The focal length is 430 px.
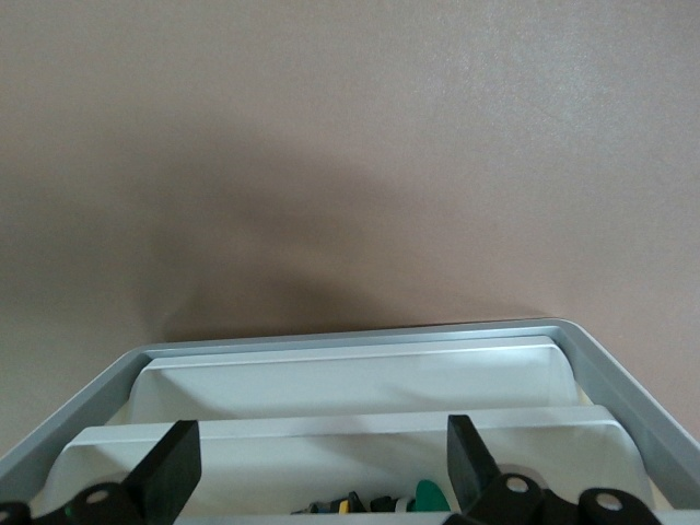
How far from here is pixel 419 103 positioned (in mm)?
223

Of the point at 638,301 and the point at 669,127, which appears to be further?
the point at 638,301

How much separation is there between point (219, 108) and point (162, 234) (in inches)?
3.36

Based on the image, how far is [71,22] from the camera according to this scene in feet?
0.741

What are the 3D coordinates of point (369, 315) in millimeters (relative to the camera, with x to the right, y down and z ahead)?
(10, 30, 266)

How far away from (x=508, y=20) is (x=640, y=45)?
0.214 ft

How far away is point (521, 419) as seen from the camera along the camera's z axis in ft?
0.584

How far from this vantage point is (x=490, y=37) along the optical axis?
21.0 centimetres

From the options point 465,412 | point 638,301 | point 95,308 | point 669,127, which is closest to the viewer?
point 465,412

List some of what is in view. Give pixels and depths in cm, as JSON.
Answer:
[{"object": "drawer", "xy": [351, 439], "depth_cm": 18.6}]

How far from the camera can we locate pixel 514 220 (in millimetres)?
238

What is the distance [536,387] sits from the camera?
243mm

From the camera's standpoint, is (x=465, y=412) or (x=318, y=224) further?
(x=318, y=224)

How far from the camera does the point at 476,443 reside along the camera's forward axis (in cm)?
12.7

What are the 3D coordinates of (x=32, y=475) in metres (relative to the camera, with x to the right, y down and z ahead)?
(-0.140, 0.091, 0.183)

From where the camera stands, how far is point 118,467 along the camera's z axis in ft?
0.656

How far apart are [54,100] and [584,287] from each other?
325mm

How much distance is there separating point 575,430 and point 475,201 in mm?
124
